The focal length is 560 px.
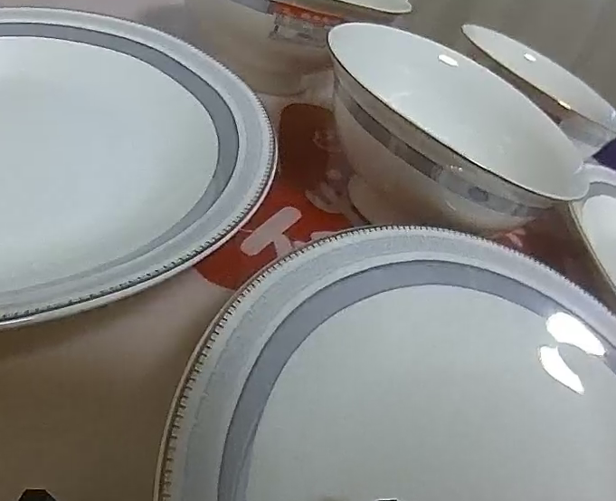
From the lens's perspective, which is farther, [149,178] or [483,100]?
[483,100]

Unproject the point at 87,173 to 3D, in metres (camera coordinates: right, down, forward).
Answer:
(-0.084, -0.033, 0.210)

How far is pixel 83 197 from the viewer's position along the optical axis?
20.0 centimetres

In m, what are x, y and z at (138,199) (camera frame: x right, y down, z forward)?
(-0.062, -0.020, 0.205)

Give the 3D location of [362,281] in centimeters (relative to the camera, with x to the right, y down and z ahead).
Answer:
(1.8, 1.0, 18.5)

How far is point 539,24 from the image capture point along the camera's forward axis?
3.858 feet

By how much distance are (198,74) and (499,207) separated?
0.468 feet

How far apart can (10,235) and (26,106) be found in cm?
8.3

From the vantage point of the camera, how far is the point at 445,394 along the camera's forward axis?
0.184 m

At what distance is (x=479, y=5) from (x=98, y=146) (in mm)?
1145

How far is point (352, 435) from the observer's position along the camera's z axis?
0.157 meters

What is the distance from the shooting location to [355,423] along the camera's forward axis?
160 mm

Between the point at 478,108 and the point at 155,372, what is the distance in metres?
0.212

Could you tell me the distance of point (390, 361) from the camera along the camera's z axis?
17.9 centimetres

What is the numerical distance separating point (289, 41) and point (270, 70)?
0.023 m

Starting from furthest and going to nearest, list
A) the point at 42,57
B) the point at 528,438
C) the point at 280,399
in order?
the point at 42,57
the point at 528,438
the point at 280,399

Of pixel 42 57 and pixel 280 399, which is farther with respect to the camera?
pixel 42 57

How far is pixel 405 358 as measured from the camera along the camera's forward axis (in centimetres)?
18.3

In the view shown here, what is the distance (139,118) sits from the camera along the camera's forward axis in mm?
239

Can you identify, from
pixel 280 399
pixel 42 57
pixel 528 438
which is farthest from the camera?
pixel 42 57

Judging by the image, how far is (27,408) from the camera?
0.451 ft

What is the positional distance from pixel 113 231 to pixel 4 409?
7.6 centimetres

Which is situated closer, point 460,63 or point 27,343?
point 27,343
